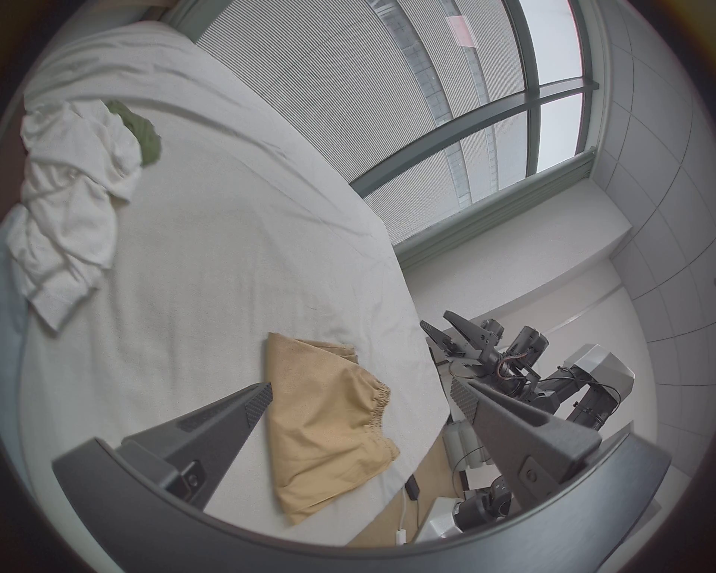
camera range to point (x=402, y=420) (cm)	46.7
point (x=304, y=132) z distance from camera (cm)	92.1
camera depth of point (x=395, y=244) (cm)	183.4
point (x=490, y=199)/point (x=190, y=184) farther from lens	point (x=490, y=199)
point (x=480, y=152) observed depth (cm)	111.9
